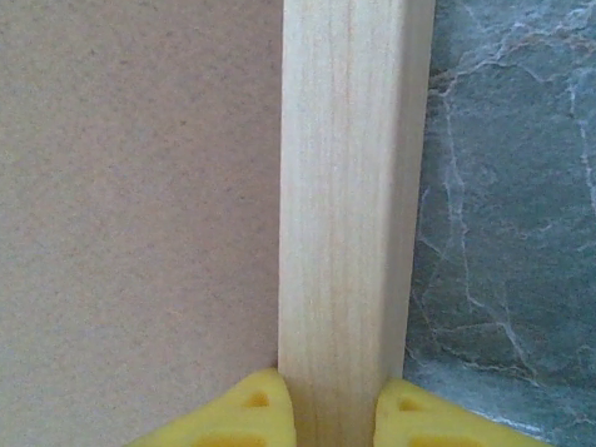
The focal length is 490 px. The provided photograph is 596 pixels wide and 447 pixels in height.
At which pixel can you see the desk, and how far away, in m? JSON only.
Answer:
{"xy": [560, 174], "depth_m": 0.084}

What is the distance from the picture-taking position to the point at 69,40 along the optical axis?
122mm

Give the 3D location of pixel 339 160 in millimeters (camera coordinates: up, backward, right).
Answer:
(10, -77, 7)

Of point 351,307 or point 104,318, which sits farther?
point 104,318

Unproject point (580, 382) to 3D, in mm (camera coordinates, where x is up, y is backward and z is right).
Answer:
(-31, -91, 55)

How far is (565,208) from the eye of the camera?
8.5 cm

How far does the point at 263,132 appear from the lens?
0.343 feet

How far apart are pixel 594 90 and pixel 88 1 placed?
0.361 ft

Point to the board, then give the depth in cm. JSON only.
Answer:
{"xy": [97, 174], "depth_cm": 12.8}

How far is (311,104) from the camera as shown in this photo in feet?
0.255

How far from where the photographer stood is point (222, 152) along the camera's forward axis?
0.110m

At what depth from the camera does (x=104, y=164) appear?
126mm

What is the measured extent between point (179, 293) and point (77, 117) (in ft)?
0.167

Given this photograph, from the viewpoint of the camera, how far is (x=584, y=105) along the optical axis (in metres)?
0.080

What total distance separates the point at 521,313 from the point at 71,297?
118mm

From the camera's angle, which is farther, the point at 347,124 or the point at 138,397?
the point at 138,397

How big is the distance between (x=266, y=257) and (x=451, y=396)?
51 millimetres

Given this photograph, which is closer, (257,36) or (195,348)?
(257,36)

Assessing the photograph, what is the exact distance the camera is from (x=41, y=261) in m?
0.144
